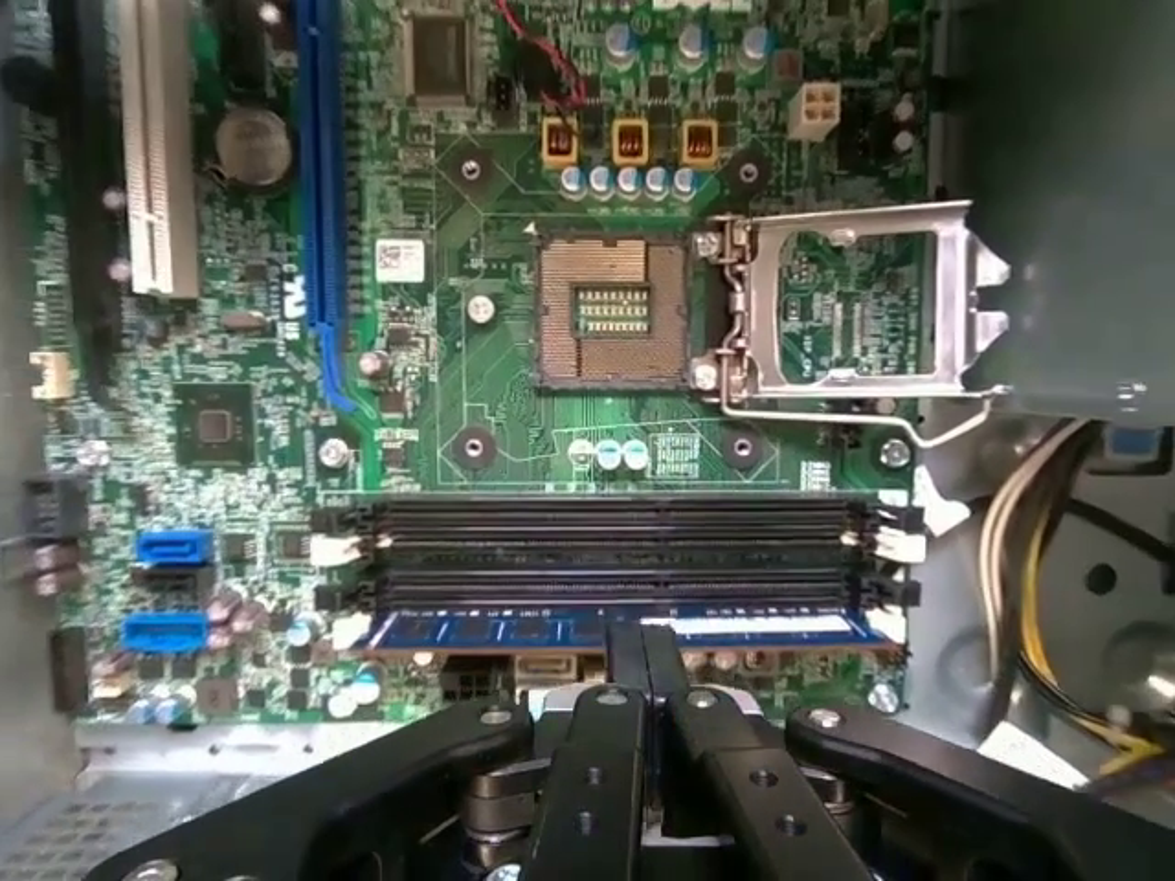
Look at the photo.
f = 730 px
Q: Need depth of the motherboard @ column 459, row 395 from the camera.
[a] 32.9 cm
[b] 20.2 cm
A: [b] 20.2 cm
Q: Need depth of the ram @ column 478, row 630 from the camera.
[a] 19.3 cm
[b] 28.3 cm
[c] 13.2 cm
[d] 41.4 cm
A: [a] 19.3 cm
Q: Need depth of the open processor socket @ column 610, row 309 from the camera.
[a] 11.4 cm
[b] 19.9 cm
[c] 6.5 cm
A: [b] 19.9 cm
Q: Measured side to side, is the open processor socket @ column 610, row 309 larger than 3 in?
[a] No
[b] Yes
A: [a] No
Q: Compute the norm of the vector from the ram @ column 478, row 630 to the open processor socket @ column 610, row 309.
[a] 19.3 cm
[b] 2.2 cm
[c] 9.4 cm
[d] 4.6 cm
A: [c] 9.4 cm
